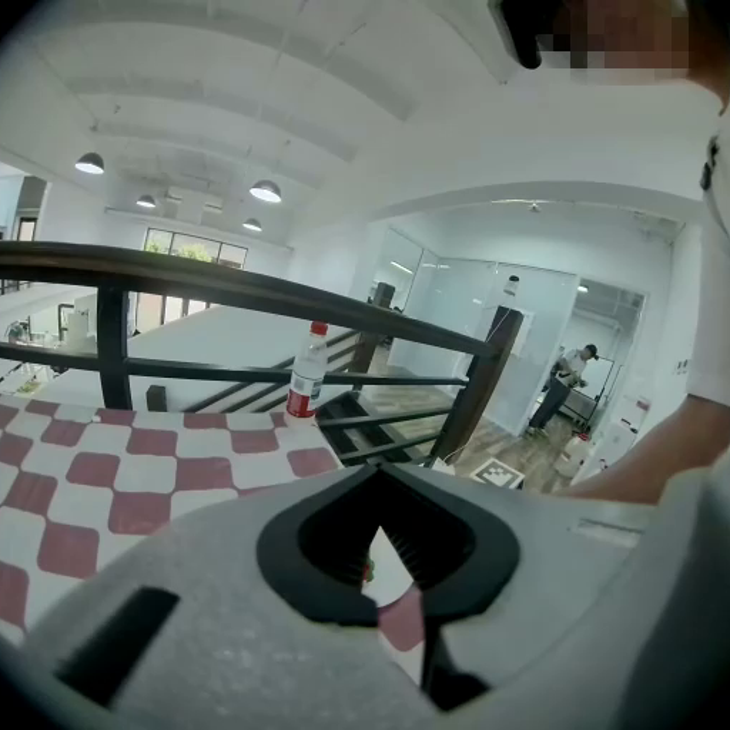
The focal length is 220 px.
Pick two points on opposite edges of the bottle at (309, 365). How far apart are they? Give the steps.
Real size ~ 20.5 cm
Endpoints: (301, 419), (316, 323)
Size in pixels = sqrt((316 - 301)**2 + (419 - 323)**2) = 97 px
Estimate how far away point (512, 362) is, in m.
3.021
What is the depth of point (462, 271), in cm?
377.0
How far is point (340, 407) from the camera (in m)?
2.465
